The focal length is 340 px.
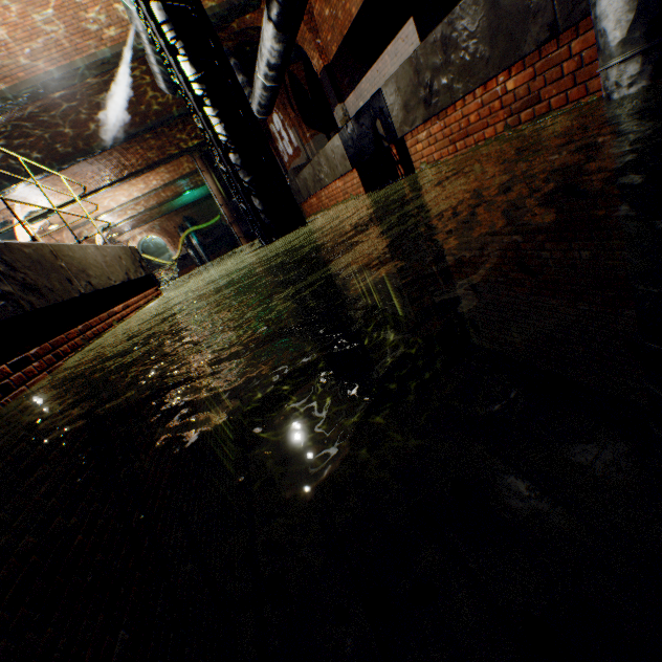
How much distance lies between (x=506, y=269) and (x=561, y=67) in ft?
7.08

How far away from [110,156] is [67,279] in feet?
48.7

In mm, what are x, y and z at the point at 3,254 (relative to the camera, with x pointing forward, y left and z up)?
(3037, 2960, 695)

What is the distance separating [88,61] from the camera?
26.9ft

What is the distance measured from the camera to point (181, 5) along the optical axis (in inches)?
181

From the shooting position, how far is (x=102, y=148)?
41.6ft

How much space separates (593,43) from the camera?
7.81 feet

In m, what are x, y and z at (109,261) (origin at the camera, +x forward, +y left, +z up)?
(5.49, 3.62, 1.14)

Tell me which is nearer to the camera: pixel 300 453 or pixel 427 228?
pixel 427 228

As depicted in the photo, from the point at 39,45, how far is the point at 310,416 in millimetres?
10175

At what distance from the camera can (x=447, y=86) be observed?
3589mm

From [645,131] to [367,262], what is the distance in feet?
22.4

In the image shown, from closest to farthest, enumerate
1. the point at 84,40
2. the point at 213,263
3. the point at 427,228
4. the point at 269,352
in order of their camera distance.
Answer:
the point at 427,228, the point at 84,40, the point at 269,352, the point at 213,263

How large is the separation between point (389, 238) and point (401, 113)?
261 centimetres

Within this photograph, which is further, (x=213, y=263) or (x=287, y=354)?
(x=213, y=263)

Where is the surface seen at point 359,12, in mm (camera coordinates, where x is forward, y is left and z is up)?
(7576, -653, 7182)

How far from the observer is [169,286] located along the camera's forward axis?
1384 inches

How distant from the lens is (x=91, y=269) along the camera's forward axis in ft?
15.3

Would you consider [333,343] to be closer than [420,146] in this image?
No

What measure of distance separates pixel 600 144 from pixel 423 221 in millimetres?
2862

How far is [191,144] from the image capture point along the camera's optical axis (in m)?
17.5

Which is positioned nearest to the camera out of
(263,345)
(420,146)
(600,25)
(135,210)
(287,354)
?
(600,25)

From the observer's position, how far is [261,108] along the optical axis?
8764 mm
